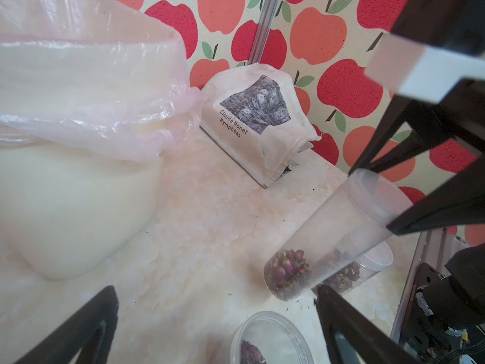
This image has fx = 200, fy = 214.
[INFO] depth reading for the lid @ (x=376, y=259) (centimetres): 25.7
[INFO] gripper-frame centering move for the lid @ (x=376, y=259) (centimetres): right 20.1 / down 11.4
